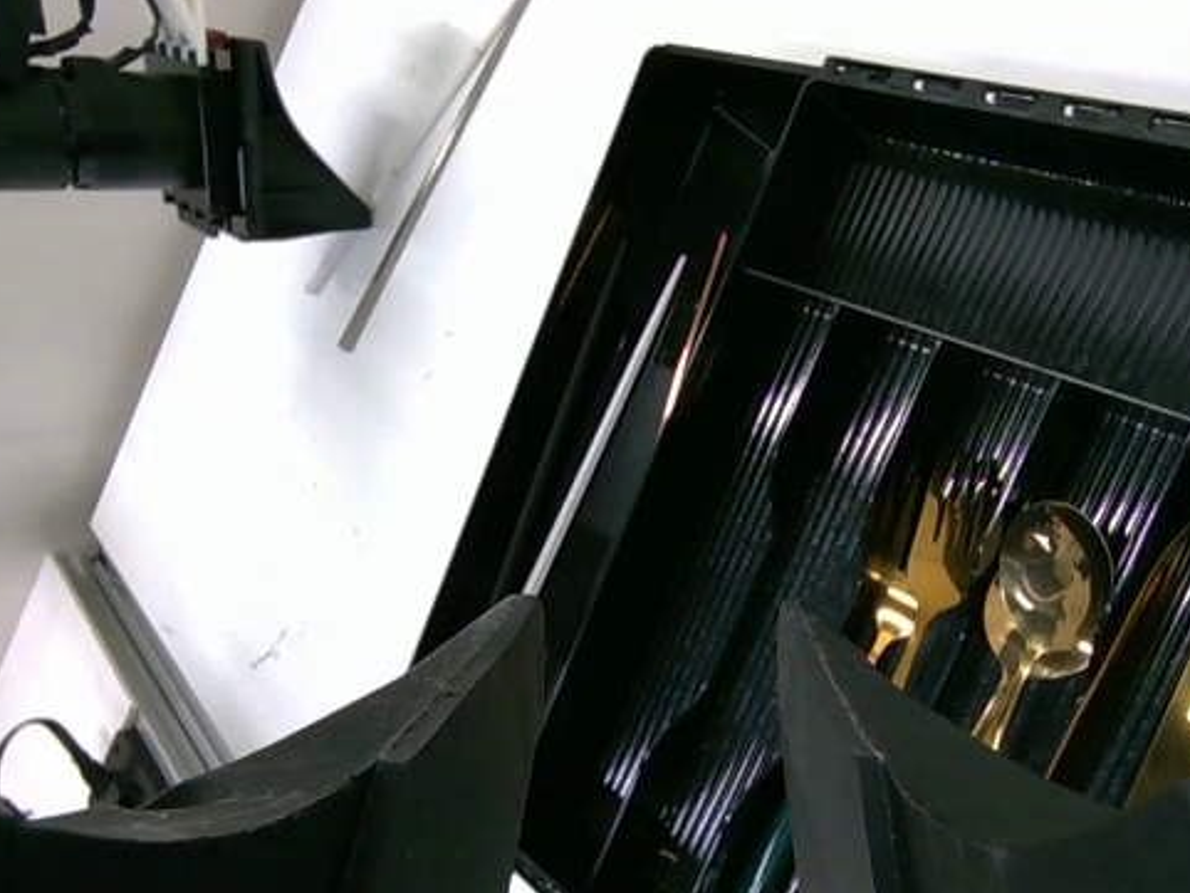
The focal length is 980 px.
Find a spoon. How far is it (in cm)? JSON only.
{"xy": [1050, 589], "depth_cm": 28.8}
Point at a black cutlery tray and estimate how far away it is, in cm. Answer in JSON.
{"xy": [1176, 322], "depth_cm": 31.0}
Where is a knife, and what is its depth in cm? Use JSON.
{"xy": [1181, 750], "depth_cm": 28.3}
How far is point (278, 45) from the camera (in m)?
0.675
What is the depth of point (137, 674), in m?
0.662
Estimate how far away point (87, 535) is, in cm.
75.5
